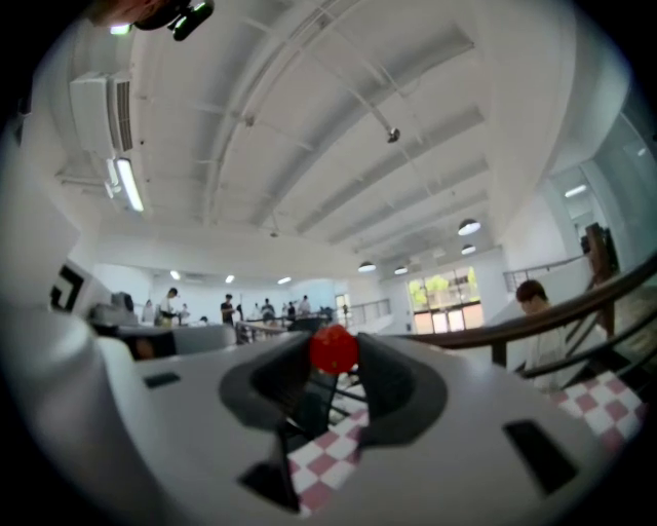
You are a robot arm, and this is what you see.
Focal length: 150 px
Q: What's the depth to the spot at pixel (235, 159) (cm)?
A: Maybe 227.2 centimetres.
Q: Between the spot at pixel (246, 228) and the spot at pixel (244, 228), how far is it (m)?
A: My estimate is 0.063 metres.
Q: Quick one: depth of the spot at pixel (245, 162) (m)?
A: About 2.424 metres.
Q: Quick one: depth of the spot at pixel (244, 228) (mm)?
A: 4321 millimetres.
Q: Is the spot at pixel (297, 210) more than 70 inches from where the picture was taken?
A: Yes.
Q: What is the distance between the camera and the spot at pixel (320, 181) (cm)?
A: That's 344.4 centimetres.
